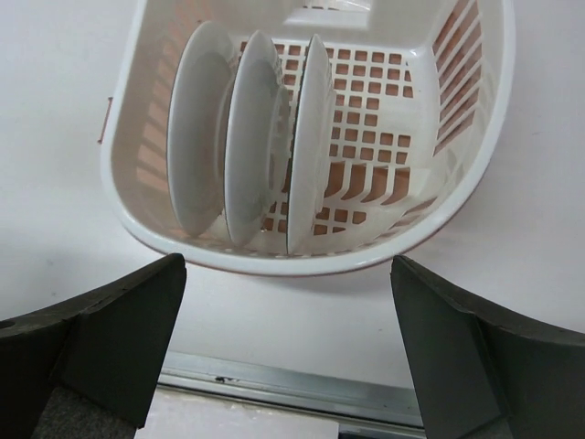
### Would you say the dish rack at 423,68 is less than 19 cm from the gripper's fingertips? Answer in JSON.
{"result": false}

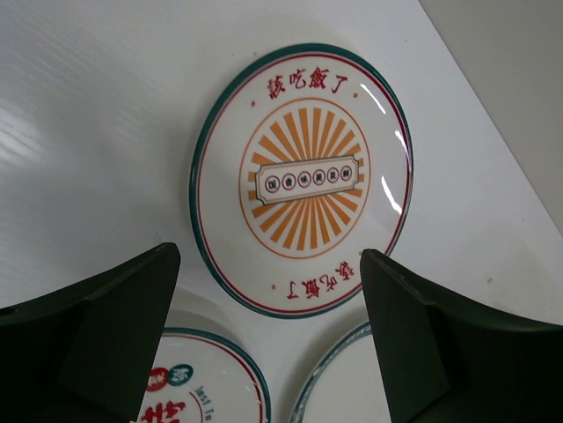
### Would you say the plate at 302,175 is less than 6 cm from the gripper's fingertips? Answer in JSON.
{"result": false}

